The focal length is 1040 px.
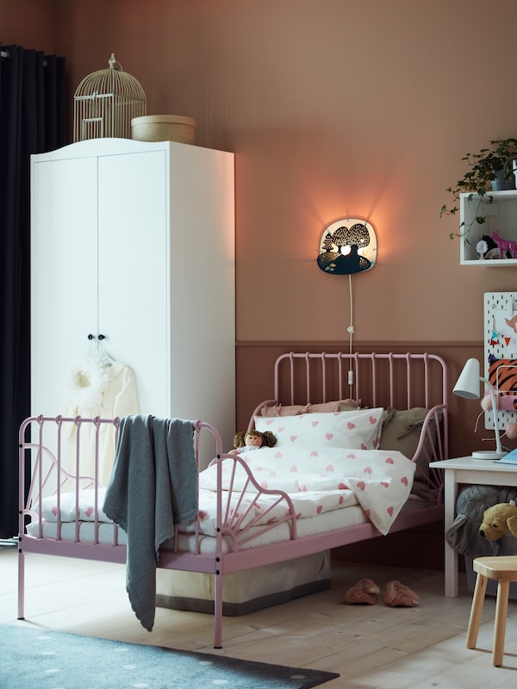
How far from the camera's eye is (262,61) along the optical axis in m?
5.60

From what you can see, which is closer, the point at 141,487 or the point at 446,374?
the point at 141,487

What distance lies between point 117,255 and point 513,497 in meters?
2.29

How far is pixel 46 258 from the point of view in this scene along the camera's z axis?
5.54 metres

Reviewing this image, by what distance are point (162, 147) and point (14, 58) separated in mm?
1139

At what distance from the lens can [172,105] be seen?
588cm

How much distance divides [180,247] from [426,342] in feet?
4.28

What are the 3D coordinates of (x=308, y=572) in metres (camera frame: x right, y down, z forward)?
(0.22, 0.99, 4.55)

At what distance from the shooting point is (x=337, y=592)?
4.62 metres

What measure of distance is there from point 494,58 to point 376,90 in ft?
2.03

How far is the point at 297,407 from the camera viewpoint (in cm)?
531

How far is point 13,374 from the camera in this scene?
18.6 ft

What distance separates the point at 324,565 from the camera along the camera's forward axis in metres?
4.65

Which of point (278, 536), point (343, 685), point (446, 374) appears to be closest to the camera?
point (343, 685)

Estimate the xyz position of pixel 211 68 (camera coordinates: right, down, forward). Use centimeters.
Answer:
(-26, -152, 577)

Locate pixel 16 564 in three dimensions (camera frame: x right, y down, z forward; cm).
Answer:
(-120, 109, 517)

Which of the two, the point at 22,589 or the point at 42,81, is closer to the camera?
the point at 22,589

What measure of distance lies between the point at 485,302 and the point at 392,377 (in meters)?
0.61

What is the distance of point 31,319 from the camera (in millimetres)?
5586

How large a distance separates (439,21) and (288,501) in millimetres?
2563

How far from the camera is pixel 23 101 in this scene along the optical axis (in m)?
5.81

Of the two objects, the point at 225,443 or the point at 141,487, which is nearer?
the point at 141,487

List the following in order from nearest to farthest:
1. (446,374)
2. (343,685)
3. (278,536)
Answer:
1. (343,685)
2. (278,536)
3. (446,374)
